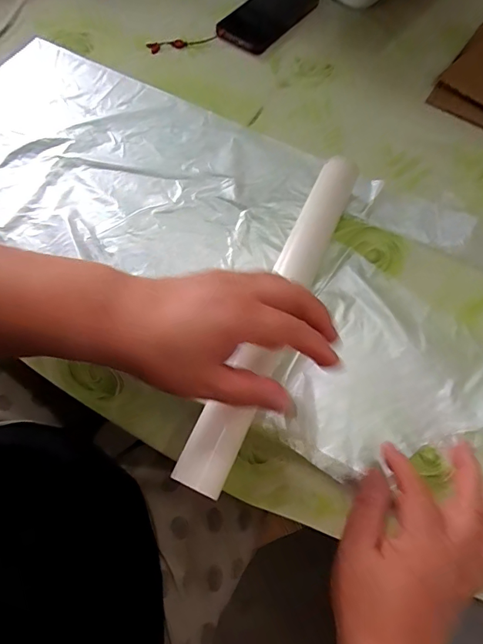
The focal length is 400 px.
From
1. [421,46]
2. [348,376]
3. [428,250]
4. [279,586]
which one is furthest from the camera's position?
[279,586]

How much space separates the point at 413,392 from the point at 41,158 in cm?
47.4

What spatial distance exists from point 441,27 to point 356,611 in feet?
2.437

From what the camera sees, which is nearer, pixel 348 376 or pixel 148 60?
pixel 348 376

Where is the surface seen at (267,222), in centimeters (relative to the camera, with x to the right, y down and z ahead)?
(2.8, -10.8, 44.2)

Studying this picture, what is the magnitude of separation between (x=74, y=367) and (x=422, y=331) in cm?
35.5

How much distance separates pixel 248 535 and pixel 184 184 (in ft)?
1.286

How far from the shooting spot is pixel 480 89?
53.7cm

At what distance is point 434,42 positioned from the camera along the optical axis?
582mm

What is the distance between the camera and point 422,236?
0.433 m

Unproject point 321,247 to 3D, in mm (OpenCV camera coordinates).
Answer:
(83, -76, 414)

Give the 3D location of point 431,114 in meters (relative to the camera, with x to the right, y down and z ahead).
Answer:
(0.246, -0.267, 0.524)

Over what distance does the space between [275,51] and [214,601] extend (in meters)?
0.684

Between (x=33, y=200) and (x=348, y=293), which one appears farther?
(x=33, y=200)

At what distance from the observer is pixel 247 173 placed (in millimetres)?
470

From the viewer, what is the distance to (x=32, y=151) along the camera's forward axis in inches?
18.42

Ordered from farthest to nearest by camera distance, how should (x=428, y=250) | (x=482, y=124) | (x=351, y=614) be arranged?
(x=482, y=124), (x=428, y=250), (x=351, y=614)

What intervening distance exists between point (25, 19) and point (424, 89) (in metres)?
0.557

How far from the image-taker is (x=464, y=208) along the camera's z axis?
1.488 feet

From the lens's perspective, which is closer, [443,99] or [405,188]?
[405,188]

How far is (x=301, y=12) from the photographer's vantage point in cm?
60.7

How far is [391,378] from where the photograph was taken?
0.368m

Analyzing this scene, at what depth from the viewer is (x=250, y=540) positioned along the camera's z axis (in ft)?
1.355
